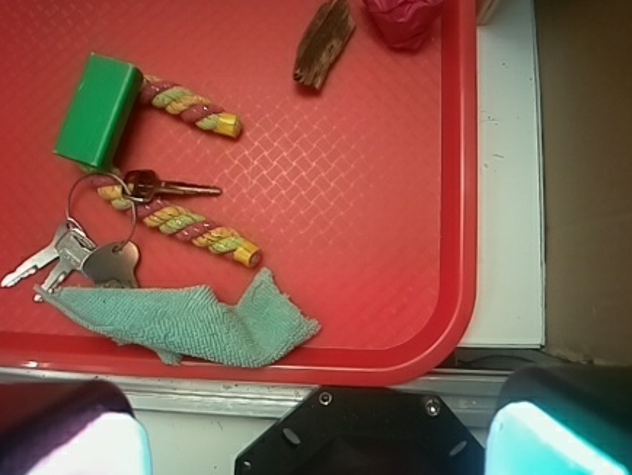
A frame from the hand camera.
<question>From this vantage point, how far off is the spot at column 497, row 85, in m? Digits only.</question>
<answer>0.308</answer>
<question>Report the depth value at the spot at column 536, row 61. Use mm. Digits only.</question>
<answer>307</answer>
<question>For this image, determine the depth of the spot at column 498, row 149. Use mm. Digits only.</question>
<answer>303</answer>
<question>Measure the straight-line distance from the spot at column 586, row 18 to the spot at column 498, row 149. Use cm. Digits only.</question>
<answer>8.6</answer>
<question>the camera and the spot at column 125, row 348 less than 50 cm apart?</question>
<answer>yes</answer>
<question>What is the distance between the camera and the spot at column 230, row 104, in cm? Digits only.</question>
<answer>29.9</answer>
